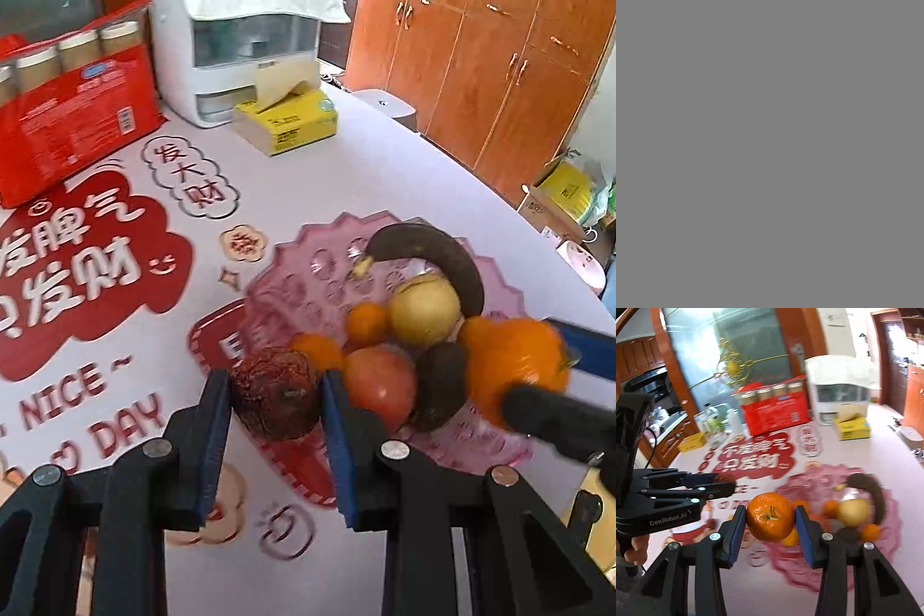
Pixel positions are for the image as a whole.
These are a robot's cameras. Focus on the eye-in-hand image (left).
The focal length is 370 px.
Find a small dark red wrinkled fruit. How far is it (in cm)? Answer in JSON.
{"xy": [272, 394], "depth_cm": 10.8}
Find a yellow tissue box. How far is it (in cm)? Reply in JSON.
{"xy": [285, 119], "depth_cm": 49.2}
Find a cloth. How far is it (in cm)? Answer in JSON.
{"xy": [49, 270], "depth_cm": 37.3}
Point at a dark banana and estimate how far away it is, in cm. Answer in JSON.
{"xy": [428, 245], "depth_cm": 32.5}
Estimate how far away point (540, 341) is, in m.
0.10
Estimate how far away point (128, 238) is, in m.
0.41
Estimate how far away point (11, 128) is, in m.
0.35
